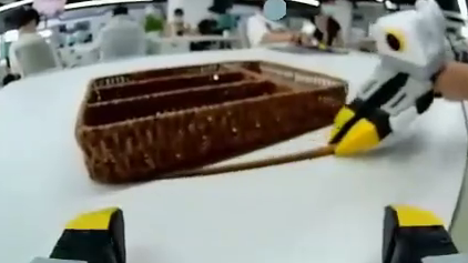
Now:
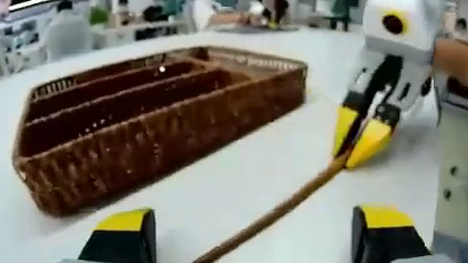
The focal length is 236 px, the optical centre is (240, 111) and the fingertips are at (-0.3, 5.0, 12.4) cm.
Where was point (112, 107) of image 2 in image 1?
[169, 101]
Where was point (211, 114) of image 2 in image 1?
[256, 118]
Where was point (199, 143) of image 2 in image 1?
[243, 140]
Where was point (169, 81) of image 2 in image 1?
[221, 87]
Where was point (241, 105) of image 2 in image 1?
[283, 113]
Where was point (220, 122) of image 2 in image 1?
[264, 126]
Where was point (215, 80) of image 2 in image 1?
[264, 90]
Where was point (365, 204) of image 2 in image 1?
[396, 204]
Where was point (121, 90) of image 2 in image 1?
[177, 89]
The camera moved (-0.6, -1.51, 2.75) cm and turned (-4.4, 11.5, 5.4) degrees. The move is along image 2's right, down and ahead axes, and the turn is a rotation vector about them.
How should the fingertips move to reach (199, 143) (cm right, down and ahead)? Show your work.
In image 1: (243, 140)
Lens distortion: small
Corrected for the turn = (243, 140) rotated by (4.4, -11.5, -5.4) degrees = (197, 124)
Disparity in y = 124 - 143 = -19 px
Pixels from centre = 124 - 111 = 13 px
Depth = (focal length * move down - pixels from centre * move ahead) / disparity = (236 * (-1.51) - 13 * 2.75) / (-19) = (-356.36 - 35.75) / (-19) = -392.11 / (-19) = 20.6 cm
Right of the camera: about -3.7 cm
Down from the camera: about 2.9 cm
Offset = (right, down, depth) - fingertips = (-3.7, 2.9, 20.6) - (-0.3, 5.0, 12.4) = (-3.4, -2.1, 8.2) cm
Between the fingers? no
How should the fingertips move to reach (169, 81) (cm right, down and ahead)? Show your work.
In image 1: (221, 87)
Lens distortion: too large to triangulate
Estimated depth: about 25.8 cm
Right of the camera: about -8.2 cm
Down from the camera: about -3.4 cm
Offset = (right, down, depth) - fingertips = (-8.2, -3.4, 25.8) - (-0.3, 5.0, 12.4) = (-7.9, -8.4, 13.4) cm
Between the fingers? no
